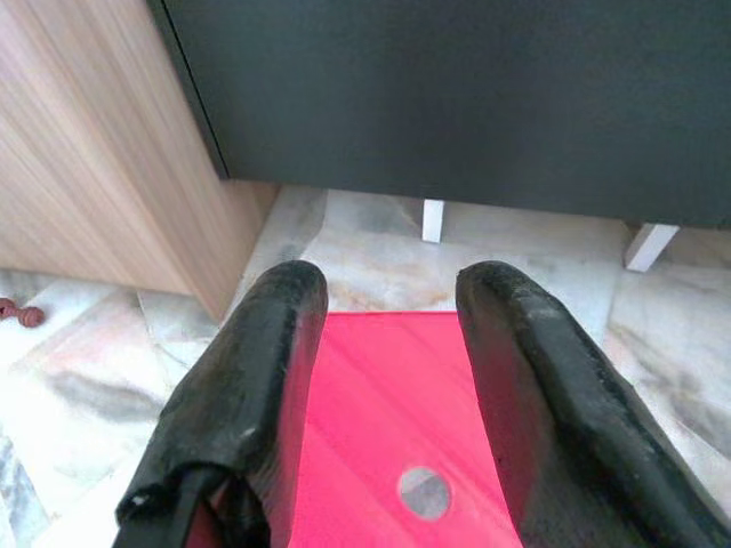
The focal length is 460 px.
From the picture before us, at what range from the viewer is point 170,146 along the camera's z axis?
2.172 feet

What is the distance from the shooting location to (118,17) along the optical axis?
536mm

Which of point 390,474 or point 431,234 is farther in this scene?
point 431,234

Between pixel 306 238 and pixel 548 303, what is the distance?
0.946 metres

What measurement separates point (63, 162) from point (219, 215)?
0.273m

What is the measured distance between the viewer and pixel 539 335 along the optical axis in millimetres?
67

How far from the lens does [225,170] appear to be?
78.1 cm

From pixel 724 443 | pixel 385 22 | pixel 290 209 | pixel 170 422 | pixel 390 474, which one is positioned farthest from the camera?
pixel 290 209

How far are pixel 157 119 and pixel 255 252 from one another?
0.403 metres

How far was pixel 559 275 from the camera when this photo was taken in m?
0.913

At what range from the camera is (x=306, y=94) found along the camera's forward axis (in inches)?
24.71

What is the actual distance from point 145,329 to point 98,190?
0.358m

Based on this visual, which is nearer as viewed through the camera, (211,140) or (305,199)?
(211,140)

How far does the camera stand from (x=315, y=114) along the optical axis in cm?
65.3

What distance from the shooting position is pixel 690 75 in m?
0.507

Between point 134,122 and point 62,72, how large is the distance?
0.112m

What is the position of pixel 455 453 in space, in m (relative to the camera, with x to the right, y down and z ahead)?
(0.060, 0.118, 0.301)

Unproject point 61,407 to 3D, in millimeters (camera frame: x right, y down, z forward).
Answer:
(-528, 235, 813)

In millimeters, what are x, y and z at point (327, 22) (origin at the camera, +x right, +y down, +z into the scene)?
(-41, -293, 540)

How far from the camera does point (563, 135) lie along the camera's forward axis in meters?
0.599

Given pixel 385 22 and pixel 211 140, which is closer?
pixel 385 22

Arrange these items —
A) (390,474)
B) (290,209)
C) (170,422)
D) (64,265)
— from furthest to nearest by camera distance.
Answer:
(290,209), (64,265), (390,474), (170,422)

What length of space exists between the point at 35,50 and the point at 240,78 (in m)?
0.238
